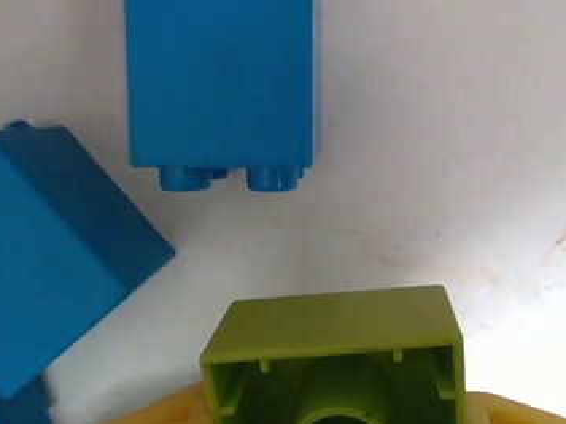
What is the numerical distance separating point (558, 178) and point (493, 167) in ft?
0.048

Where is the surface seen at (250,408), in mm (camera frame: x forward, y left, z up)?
(86, 4, -27)

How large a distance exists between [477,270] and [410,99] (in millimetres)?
41

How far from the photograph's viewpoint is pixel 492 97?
131 mm

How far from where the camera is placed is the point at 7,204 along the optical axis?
11.3 cm

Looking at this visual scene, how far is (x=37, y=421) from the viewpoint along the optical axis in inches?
5.69

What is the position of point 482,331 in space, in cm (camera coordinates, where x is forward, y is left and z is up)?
(14.0, -4.6, -2.7)

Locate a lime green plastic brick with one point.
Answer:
(337, 423)

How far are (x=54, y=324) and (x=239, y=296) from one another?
42mm

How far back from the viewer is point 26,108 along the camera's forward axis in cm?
14.2

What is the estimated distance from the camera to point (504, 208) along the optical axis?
13.5 centimetres

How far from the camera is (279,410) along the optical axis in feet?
0.280

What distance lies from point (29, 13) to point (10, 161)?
0.145 ft

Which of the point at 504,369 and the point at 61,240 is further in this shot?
the point at 504,369

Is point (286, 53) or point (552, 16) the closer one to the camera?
point (286, 53)

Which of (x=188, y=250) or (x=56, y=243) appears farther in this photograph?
(x=188, y=250)

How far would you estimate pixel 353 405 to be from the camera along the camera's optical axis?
74 mm

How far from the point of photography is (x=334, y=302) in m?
0.089
